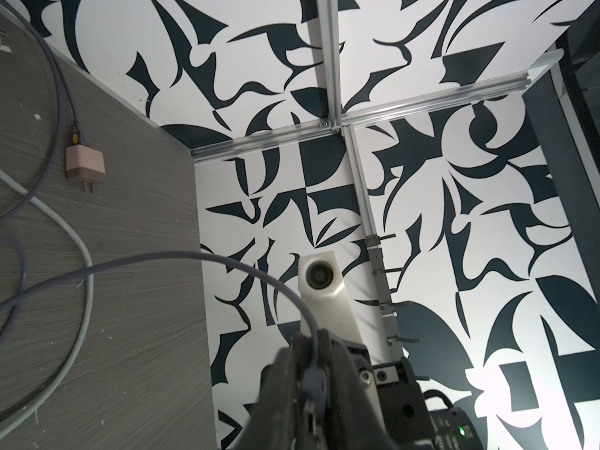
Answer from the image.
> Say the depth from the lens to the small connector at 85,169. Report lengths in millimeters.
385
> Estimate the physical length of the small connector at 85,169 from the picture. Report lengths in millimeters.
63
